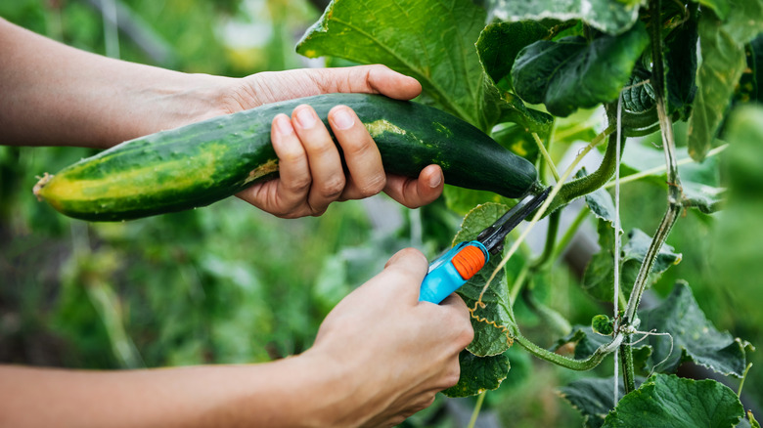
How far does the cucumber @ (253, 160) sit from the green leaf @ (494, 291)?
~15 cm.
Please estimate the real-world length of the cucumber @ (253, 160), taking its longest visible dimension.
~26 cm.
